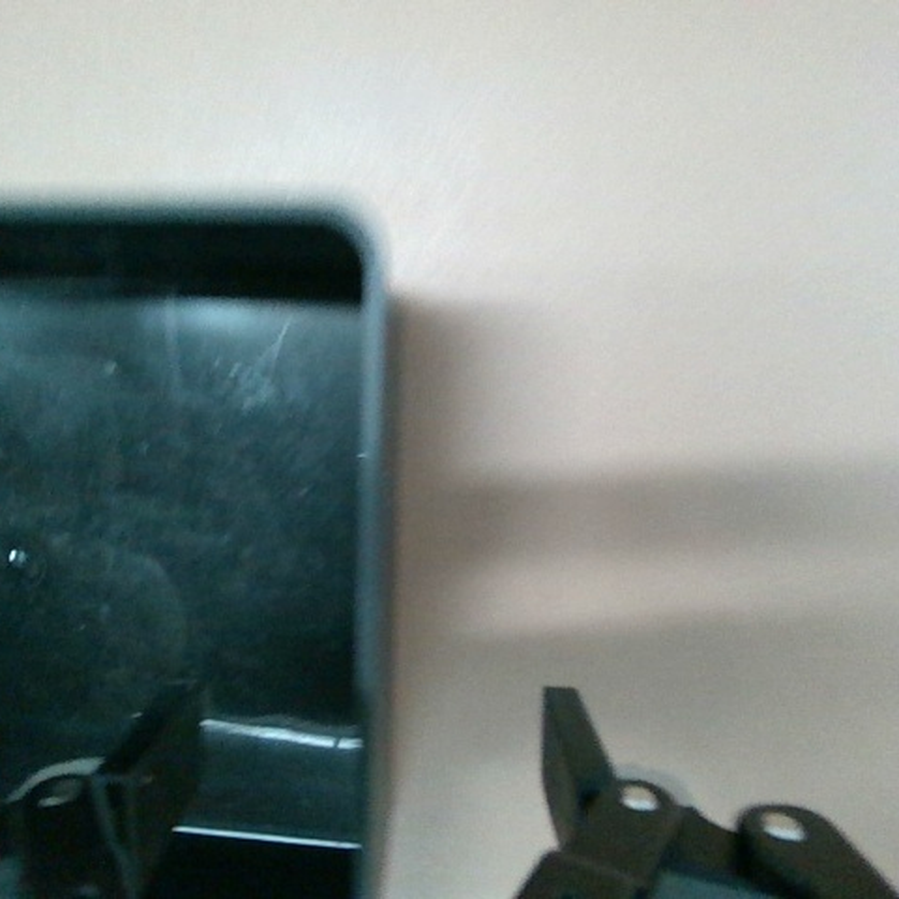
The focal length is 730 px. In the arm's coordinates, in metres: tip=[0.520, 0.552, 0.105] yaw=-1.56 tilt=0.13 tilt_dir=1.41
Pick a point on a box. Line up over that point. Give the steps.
Box: pixel (103, 471)
Where the gripper would land: (431, 582)
Gap right in the picture ≈ -0.128 m
Gap up in the picture ≈ 0.043 m
Picture right, in the arm's axes = (cos(yaw), sin(yaw)) = (cos(-1.56), sin(-1.56)) = (0.011, -1.000)
Picture up, in the arm's axes = (-sin(yaw), cos(yaw)) = (1.000, 0.011)
Move = gap right × picture right + gap up × picture up = -0.128 × (0.011, -1.000) + 0.043 × (1.000, 0.011) = (0.042, 0.128) m
New position = tip + move = (0.520, 0.552) + (0.042, 0.128) = (0.562, 0.680) m
Length of the move = √(0.042² + 0.128²) = 0.135 m
Lined up to begin with (within 0.02 m)? 0.135 ≥ 0.02, so no
